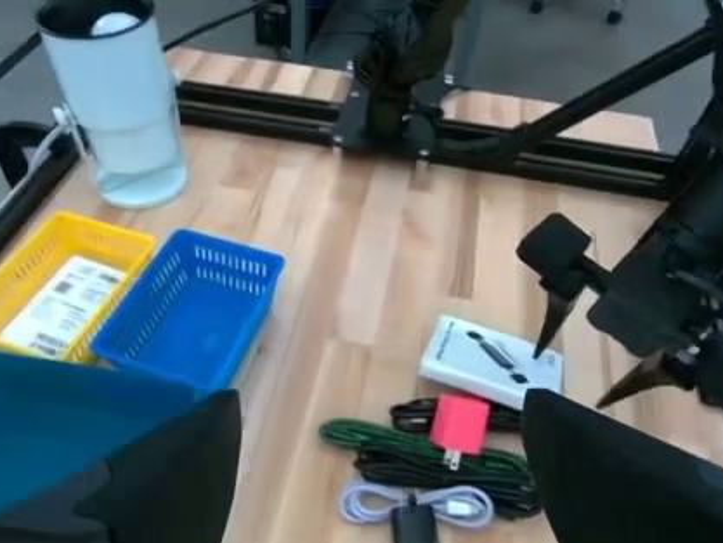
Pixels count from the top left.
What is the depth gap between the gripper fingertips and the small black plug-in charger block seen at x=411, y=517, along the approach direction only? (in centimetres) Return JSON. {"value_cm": 23.2}
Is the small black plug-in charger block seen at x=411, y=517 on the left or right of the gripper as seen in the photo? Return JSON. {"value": "right"}
